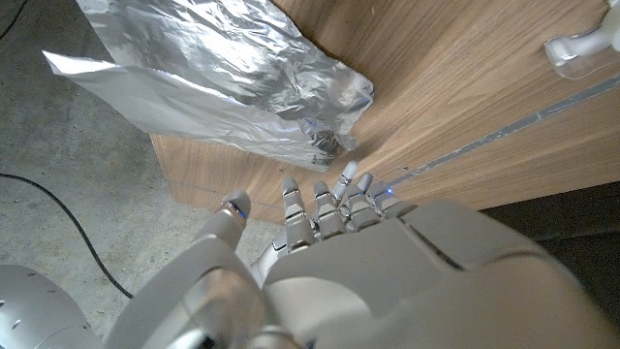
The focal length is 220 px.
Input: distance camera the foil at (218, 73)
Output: 0.257 m
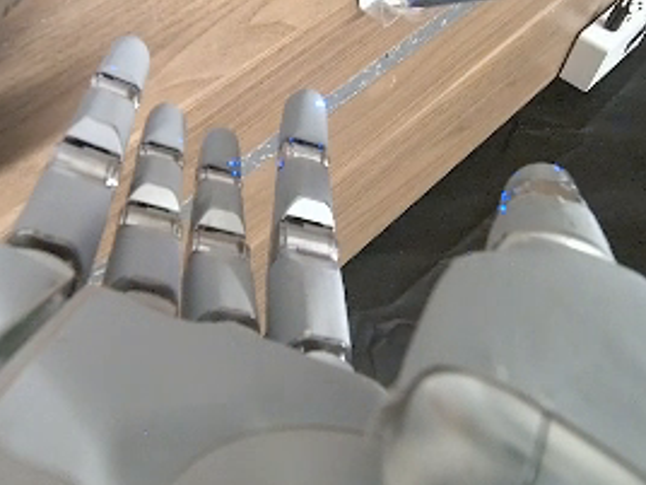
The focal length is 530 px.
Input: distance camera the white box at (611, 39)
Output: 0.702 m
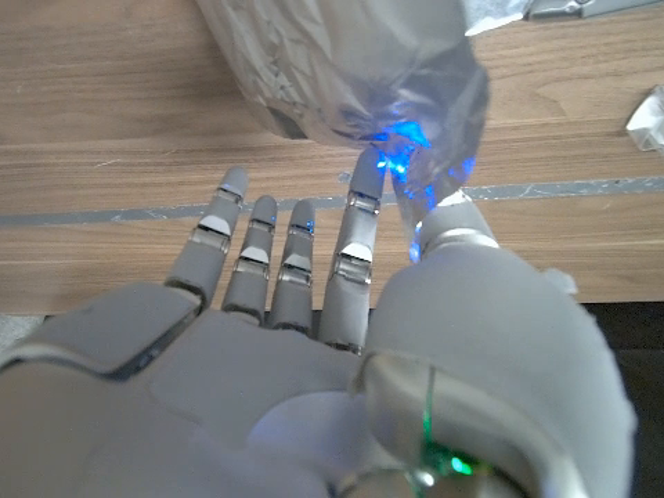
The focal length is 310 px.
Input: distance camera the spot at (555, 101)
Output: 0.244 m
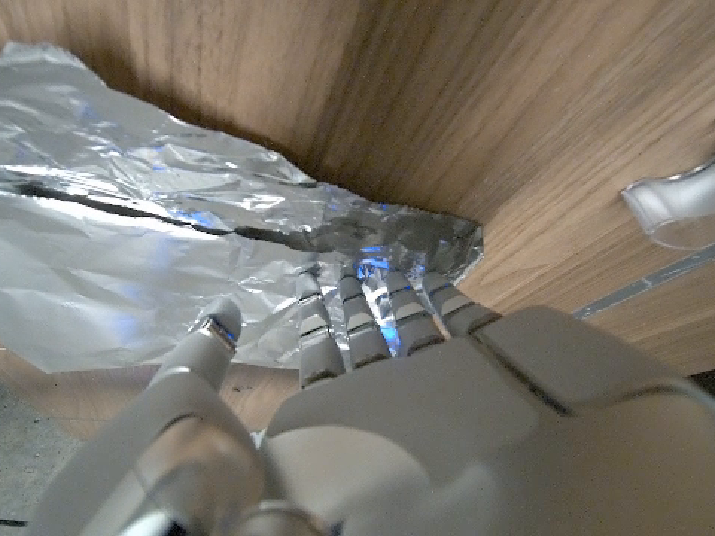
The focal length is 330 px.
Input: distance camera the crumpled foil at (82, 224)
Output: 0.134 m
